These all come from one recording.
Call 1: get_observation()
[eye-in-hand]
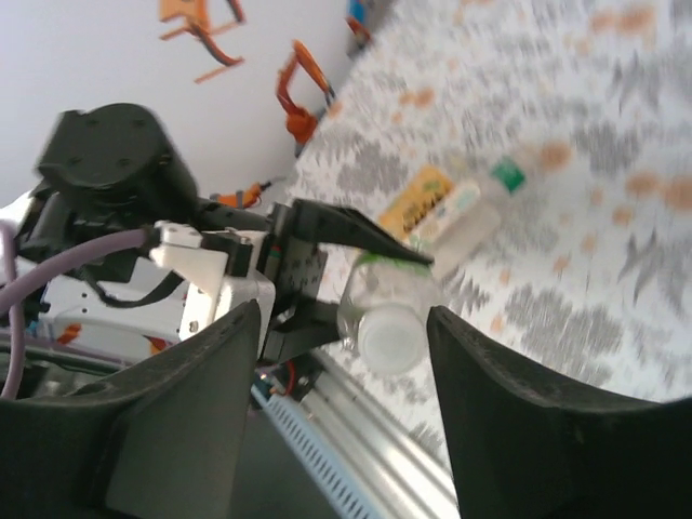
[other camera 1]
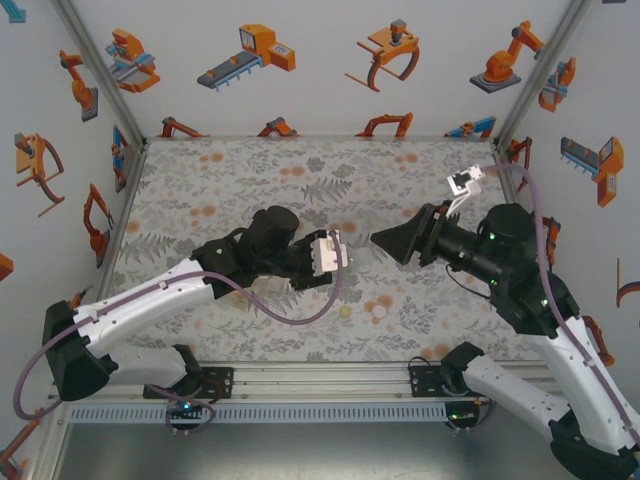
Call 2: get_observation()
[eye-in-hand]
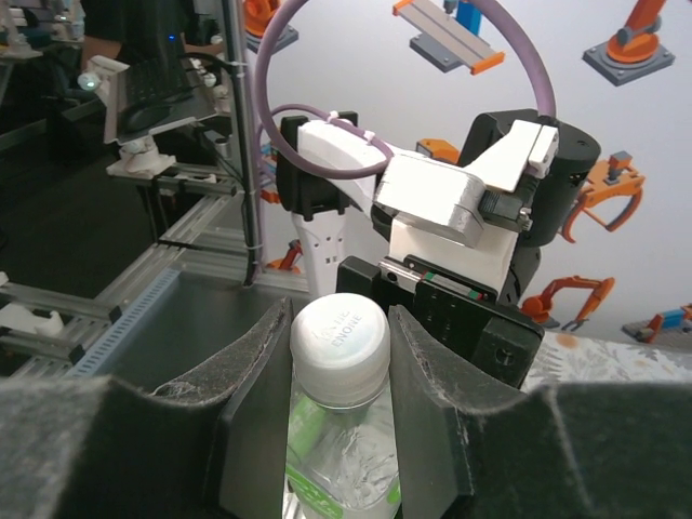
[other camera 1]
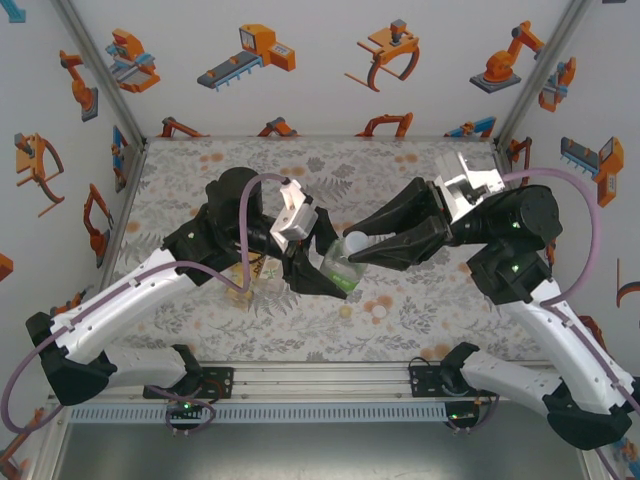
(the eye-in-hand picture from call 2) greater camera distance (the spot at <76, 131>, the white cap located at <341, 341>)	The spot at <76, 131>.
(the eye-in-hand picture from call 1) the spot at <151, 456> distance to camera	7.0 cm.
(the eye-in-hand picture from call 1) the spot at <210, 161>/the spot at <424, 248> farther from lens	The spot at <210, 161>.
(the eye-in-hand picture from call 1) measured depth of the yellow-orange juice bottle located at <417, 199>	55.6 cm.
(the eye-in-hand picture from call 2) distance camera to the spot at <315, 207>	53.9 cm.
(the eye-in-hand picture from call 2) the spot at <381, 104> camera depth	75.2 cm.
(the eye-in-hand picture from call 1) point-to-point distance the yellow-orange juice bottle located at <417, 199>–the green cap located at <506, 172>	11.3 cm.
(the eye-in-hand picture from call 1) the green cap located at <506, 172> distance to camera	50.4 cm.
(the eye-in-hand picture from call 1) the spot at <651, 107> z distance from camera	46.9 cm.
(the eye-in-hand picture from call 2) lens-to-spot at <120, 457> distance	3.9 cm.
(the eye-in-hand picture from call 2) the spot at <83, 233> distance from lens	252.9 cm.
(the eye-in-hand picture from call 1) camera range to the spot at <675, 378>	37.1 cm.
